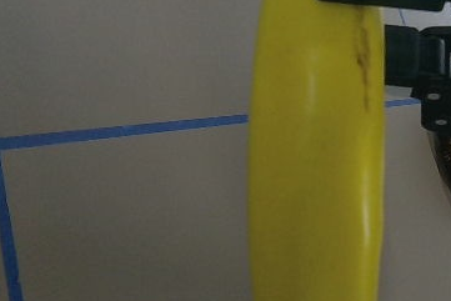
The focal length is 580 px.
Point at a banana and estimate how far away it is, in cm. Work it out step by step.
Location: (324, 247)
Opposite edges: (250, 115), (383, 116)
Apparent size = √((383 − 250)² + (116 − 115)²) = 133 px
Physical size ≈ 4.8 cm
Distance from the camera = focal length × physical size ÷ apparent size = 580 × 4.8 ÷ 133 = 20.9 cm
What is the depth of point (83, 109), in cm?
51.5
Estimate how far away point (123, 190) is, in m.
0.520
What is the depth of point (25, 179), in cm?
45.6
